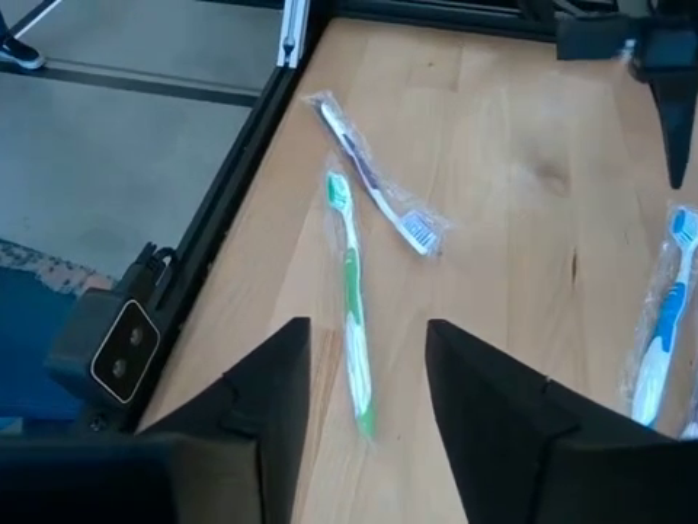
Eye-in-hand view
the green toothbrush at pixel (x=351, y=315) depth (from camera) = 28.3 cm
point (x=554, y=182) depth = 36.5 cm
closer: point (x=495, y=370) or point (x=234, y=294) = point (x=495, y=370)
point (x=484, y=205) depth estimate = 34.8 cm
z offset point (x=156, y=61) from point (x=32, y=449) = 187.7 cm
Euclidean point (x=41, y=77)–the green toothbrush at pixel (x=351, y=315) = 212.9 cm
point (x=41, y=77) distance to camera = 183.2 cm
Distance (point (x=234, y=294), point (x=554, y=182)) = 25.2 cm
